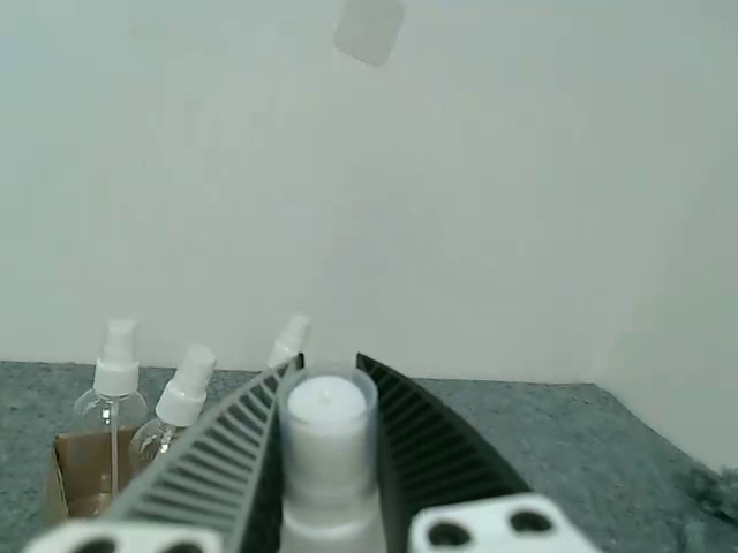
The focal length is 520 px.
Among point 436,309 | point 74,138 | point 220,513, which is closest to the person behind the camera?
point 220,513

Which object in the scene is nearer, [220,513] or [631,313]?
[220,513]

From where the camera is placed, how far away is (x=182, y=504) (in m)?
0.080

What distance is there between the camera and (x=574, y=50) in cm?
58.4

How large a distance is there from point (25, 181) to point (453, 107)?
1.415 feet

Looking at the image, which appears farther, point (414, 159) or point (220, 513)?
point (414, 159)

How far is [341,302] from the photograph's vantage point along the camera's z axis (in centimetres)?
65.4

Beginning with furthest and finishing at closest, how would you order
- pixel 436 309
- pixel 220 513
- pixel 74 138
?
pixel 436 309 → pixel 74 138 → pixel 220 513

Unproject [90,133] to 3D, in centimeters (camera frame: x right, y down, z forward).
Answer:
(-25.1, -13.7, 47.5)

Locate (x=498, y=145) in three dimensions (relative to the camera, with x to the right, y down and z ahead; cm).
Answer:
(15.6, -16.3, 61.7)

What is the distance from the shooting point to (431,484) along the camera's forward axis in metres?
0.089

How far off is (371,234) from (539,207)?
23.0 centimetres

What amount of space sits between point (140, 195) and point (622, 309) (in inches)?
27.81

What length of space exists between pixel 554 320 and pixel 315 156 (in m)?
0.453

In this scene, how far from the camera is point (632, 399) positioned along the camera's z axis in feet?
2.751

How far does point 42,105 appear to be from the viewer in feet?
1.497

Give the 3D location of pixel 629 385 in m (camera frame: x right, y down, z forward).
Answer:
(0.424, 0.165, 0.846)

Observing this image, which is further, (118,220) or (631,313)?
(631,313)

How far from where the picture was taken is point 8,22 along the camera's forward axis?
42.6 cm

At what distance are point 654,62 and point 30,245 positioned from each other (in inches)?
28.34

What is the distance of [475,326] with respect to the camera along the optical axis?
2.440ft

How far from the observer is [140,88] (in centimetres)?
47.1

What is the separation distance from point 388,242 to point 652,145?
377mm
